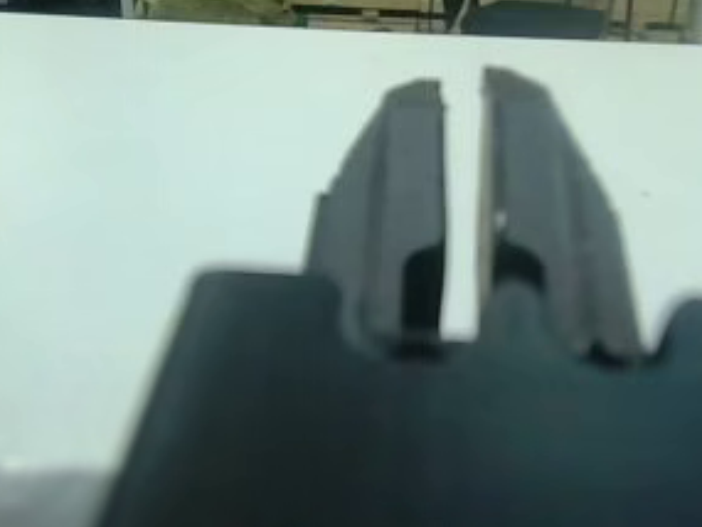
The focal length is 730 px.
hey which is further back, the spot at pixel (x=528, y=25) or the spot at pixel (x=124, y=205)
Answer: the spot at pixel (x=528, y=25)
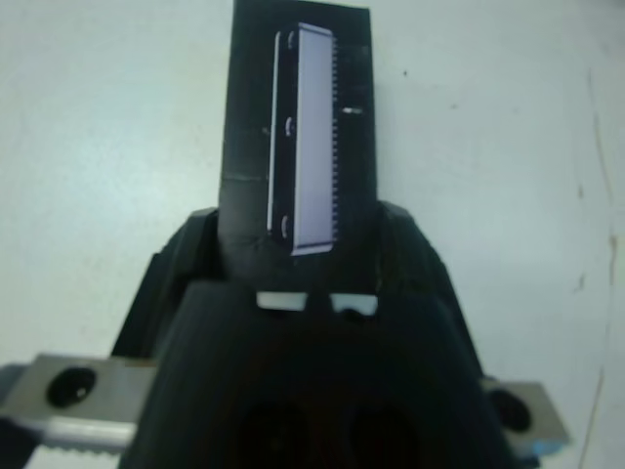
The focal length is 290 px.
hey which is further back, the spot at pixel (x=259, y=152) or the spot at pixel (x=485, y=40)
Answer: the spot at pixel (x=485, y=40)
